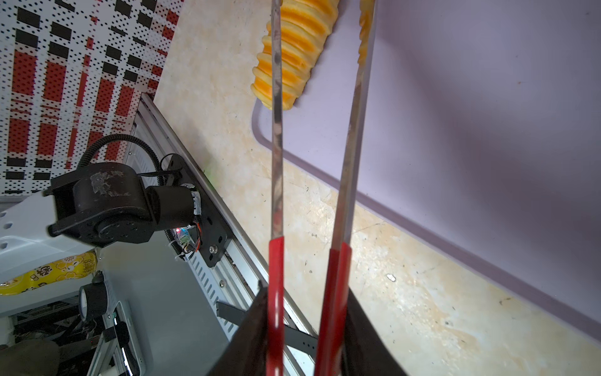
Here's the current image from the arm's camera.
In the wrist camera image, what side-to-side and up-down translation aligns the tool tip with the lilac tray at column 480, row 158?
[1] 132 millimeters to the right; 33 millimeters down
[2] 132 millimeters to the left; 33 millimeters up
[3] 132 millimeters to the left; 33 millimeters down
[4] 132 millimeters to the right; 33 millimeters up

[4] 132 millimeters to the right; 33 millimeters up

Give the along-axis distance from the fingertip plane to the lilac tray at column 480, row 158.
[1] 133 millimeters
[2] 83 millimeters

[2] 83 millimeters

